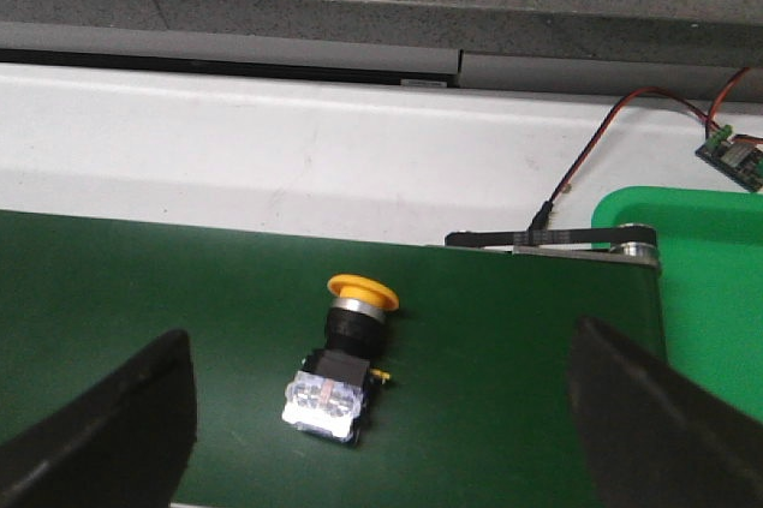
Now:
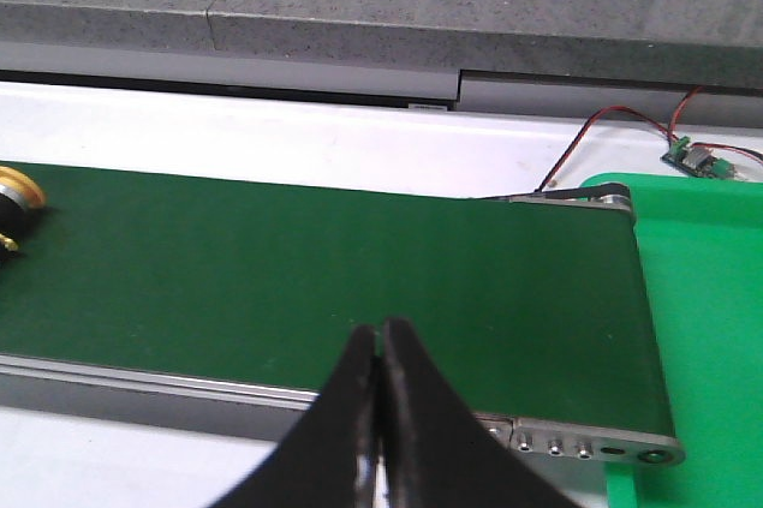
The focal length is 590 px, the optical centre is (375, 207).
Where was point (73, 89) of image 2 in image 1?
[14, 70]
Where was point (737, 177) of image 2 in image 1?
out of view
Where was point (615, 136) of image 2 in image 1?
[644, 120]
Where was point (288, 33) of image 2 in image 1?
[251, 10]
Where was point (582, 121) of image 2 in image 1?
[607, 102]
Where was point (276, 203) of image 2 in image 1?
[238, 261]
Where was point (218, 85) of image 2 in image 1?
[178, 61]
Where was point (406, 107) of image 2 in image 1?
[398, 84]
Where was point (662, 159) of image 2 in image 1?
[698, 153]
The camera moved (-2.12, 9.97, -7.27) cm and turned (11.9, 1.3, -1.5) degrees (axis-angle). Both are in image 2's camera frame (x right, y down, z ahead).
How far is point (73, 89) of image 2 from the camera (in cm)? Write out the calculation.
Match in image 1: (14, 70)
Lens distortion: small
Without the rotation = (14, 70) rotated by (-11.9, -1.3, 1.5) degrees = (8, 185)
Disparity in y = 185 - 89 = 96 px
Pixels from centre = 185 - 207 = -22 px
Depth = (focal length · move down - pixels from centre · move ahead) / disparity = (590 · 9.97 - (-22) · (-7.27)) / 96 = (5882.3 - 159.94) / 96 = 5722.36 / 96 = 59.6 cm
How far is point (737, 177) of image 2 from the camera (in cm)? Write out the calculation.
Match in image 1: out of view, so can't triangulate
Estimated depth ≈ 49.1 cm
